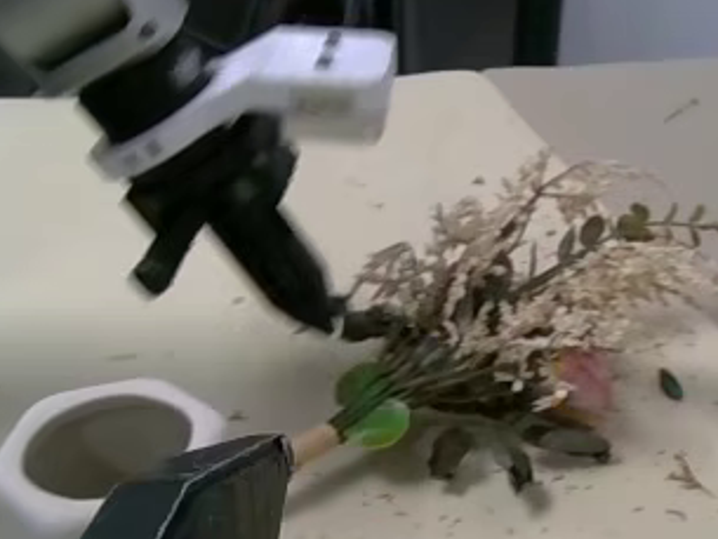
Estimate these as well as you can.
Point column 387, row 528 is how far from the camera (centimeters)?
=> Estimated at 34.3 cm.
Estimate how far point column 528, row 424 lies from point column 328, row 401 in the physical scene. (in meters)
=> Somewhere around 0.091 m.
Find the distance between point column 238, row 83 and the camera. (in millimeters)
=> Maybe 353 mm.
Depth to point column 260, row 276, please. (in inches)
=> Close to 15.5 in.
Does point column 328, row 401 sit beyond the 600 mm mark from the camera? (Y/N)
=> N
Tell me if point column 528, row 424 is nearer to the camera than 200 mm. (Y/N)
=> N
